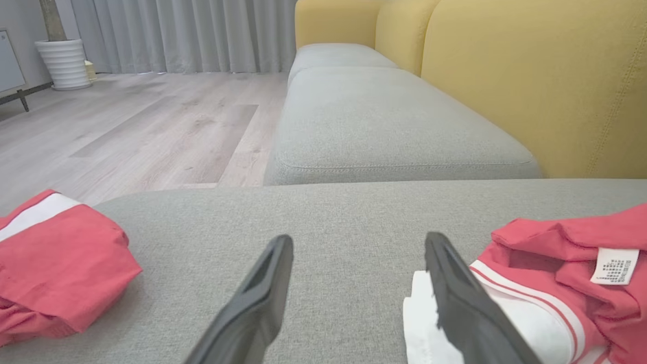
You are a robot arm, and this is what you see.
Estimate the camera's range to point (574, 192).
Looks like 41.8 centimeters.

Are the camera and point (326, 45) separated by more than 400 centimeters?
Nope

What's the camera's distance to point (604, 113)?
56.2 centimeters from the camera.

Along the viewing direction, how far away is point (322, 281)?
Close to 27.8 centimeters.

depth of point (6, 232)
About 29.0 centimeters from the camera.

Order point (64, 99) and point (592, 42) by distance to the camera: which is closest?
Point (592, 42) is closest.

